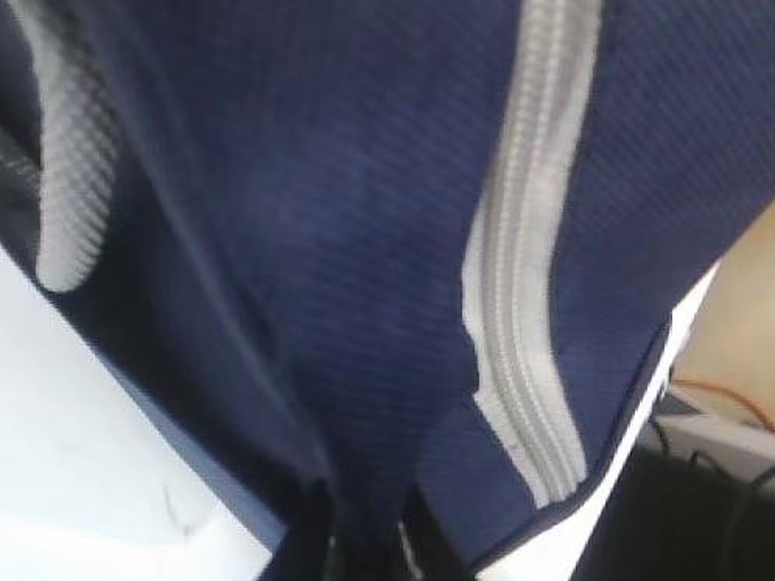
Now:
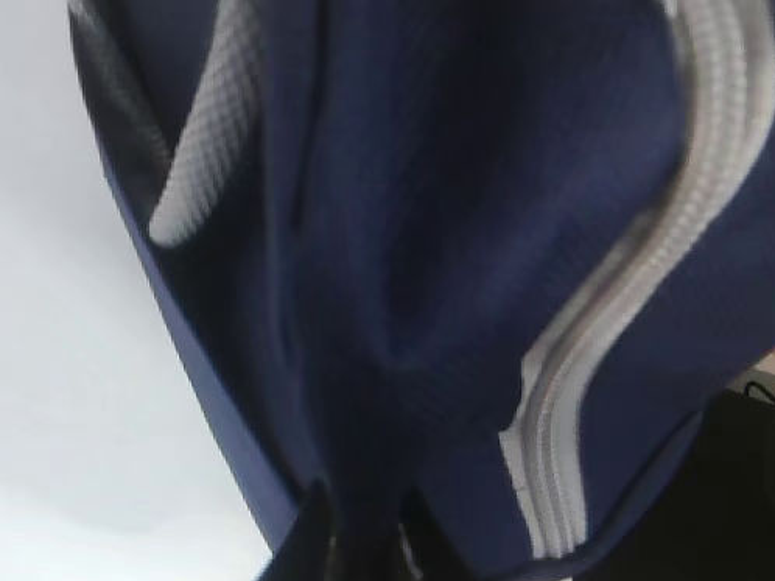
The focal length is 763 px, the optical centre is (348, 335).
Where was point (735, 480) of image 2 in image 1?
[688, 559]
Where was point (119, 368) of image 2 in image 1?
[2, 552]
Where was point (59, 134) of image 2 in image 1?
out of view
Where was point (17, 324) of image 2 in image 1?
out of view
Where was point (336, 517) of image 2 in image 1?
on the gripper
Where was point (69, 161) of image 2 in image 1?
out of view
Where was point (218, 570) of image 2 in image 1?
out of view
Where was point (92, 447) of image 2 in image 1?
out of view
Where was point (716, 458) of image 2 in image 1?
[668, 536]
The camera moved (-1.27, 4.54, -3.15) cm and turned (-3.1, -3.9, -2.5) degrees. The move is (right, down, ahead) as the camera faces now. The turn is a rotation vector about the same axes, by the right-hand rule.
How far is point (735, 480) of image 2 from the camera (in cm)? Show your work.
Match in image 1: (688, 559)
Lens distortion: small
With the camera's turn undone = (688, 559) rotated by (3.1, 3.9, 2.5) degrees = (737, 537)
Disparity in y = 537 - 480 = 57 px
Pixels from centre = 537 - 335 = 202 px
Depth = (focal length * move down - pixels from centre * move ahead) / disparity = (763 * 4.54 - 202 * (-3.15)) / 57 = (3464.02 - (-636.3)) / 57 = 4100.32 / 57 = 71.9 cm
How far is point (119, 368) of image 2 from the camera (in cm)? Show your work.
Match in image 1: (2, 552)
Lens distortion: small
With the camera's turn undone = (2, 552) rotated by (3.1, 3.9, 2.5) degrees = (59, 489)
Disparity in y = 489 - 368 = 121 px
Pixels from centre = 489 - 335 = 154 px
Depth = (focal length * move down - pixels from centre * move ahead) / disparity = (763 * 4.54 - 154 * (-3.15)) / 121 = (3464.02 - (-485.1)) / 121 = 3949.12 / 121 = 32.6 cm
